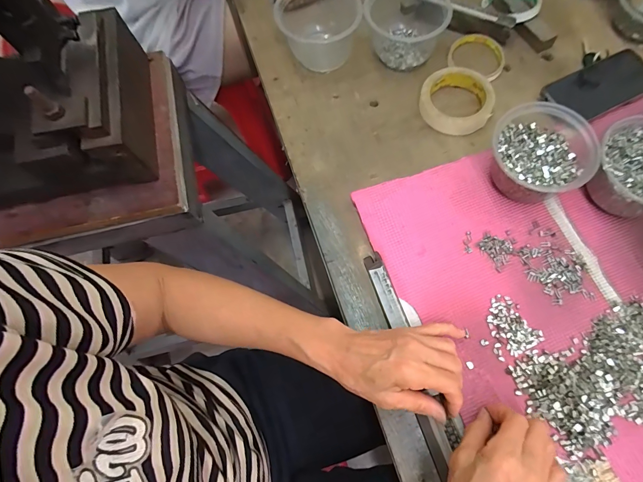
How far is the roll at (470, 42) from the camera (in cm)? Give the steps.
Edge pixels: (451, 45), (505, 65)
Real size ≈ 8.7 cm
Size in the image = √((505 − 451)² + (65 − 45)²) = 58 px
Focal length ≈ 330 px
Distance = focal length × real size / size in the image = 330 × 8.7 / 58 = 49.5 cm
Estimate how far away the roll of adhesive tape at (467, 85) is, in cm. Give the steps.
Edge pixels: (419, 101), (495, 101)
Real size ≈ 10.5 cm
Size in the image = 495 − 419 = 76 px
Distance = focal length × real size / size in the image = 330 × 10.5 / 76 = 45.6 cm
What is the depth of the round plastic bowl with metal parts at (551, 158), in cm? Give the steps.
Edge pixels: (491, 152), (600, 152)
Real size ≈ 12.9 cm
Size in the image = 600 − 491 = 109 px
Distance = focal length × real size / size in the image = 330 × 12.9 / 109 = 39.1 cm
